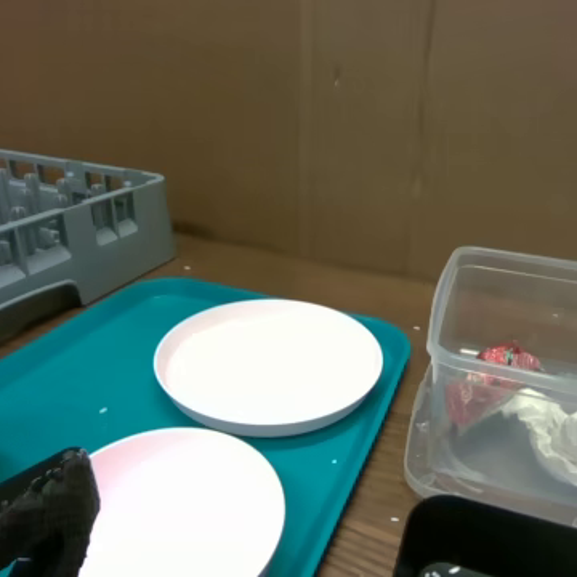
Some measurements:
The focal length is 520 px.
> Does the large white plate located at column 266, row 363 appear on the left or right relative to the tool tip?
Left
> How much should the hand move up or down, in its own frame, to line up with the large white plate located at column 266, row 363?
Down 6.8 in
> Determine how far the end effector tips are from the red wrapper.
8.8 in
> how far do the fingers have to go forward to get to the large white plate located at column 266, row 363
12.0 in
